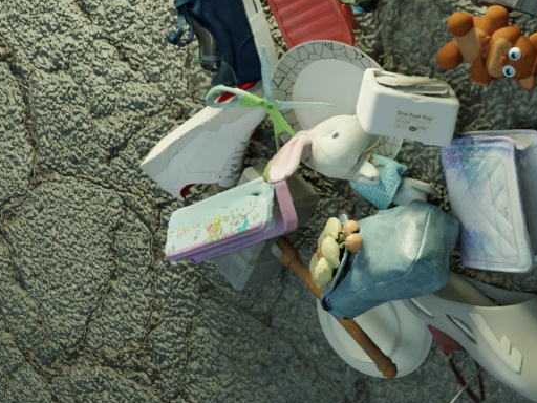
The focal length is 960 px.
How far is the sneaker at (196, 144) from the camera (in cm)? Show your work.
Edges: (160, 187), (264, 110)
True size across the view: about 17.7 cm
Size in pixels = sqrt((264 - 160)^2 + (187 - 110)^2) = 129 px
Depth = focal length * true size / size in pixels = 960 * 17.7 / 129 = 131.7 cm
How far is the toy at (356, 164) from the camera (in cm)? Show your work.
Edges: (275, 154), (433, 192)
True size across the view: about 19.8 cm
Size in pixels = sqrt((433 - 275)^2 + (192 - 154)^2) = 163 px
Depth = focal length * true size / size in pixels = 960 * 19.8 / 163 = 116.6 cm
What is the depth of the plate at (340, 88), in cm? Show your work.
Edges: (278, 61), (397, 154)
True size across the view: about 19.0 cm
Size in pixels = sqrt((397 - 278)^2 + (154 - 61)^2) = 151 px
Depth = focal length * true size / size in pixels = 960 * 19.0 / 151 = 120.8 cm
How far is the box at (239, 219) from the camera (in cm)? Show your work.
Edges: (165, 242), (293, 202)
True size across the view: about 17.3 cm
Size in pixels = sqrt((293 - 165)^2 + (242 - 202)^2) = 134 px
Depth = focal length * true size / size in pixels = 960 * 17.3 / 134 = 123.9 cm
